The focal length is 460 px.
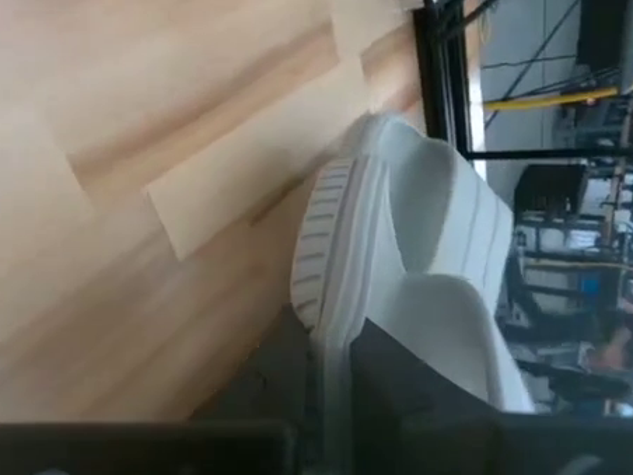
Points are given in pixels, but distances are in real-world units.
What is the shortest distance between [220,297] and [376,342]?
0.549 ft

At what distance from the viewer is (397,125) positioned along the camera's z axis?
23.4 cm

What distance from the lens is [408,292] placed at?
0.149 meters

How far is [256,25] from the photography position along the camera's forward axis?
240mm

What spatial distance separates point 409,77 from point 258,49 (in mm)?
196

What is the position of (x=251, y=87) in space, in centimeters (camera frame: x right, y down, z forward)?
(-3.5, -8.0, 24.1)

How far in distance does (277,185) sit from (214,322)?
0.087 meters

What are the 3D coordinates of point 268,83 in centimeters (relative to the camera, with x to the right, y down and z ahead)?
(-2.7, -8.6, 25.2)

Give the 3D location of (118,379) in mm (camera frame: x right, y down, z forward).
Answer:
(-88, 63, 193)

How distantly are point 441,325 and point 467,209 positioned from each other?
119 mm

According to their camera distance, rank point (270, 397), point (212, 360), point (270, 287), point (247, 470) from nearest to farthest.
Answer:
point (247, 470) < point (270, 397) < point (212, 360) < point (270, 287)

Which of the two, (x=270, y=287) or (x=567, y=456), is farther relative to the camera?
(x=270, y=287)

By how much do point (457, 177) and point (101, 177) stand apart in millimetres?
169

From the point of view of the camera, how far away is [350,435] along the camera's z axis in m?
0.086

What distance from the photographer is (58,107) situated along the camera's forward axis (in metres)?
0.161

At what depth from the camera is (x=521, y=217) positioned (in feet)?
13.058

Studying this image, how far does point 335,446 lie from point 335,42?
0.899ft

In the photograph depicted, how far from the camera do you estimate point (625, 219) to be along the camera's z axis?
12.719 feet

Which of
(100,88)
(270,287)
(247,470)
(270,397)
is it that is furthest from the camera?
(270,287)

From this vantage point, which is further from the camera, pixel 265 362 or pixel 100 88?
pixel 100 88

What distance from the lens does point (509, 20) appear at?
3.368 metres

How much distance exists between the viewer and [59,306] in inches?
6.61

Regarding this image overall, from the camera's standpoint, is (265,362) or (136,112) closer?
(265,362)
